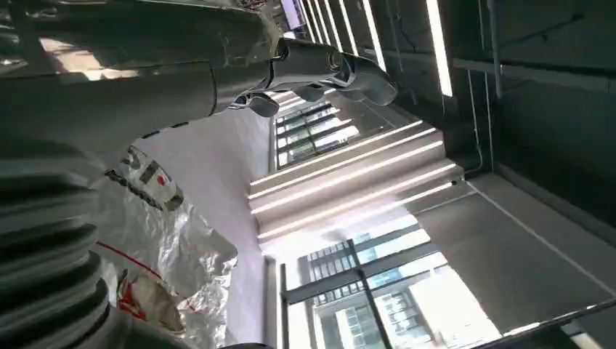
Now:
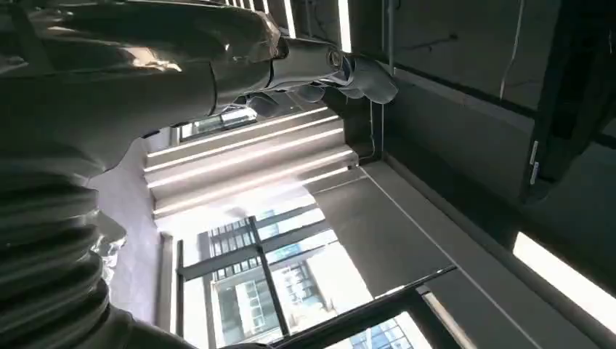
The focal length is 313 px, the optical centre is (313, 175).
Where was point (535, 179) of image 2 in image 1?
out of view
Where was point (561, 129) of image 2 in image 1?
out of view
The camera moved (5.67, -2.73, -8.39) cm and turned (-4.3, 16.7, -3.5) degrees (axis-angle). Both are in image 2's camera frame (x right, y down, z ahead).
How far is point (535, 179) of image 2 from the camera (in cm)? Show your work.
Same point in image 1: out of view, so can't triangulate
Depth by eye ≈ 67.2 cm
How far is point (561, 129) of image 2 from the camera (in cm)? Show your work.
Same point in image 1: out of view, so can't triangulate
Depth by eye ≈ 61.0 cm
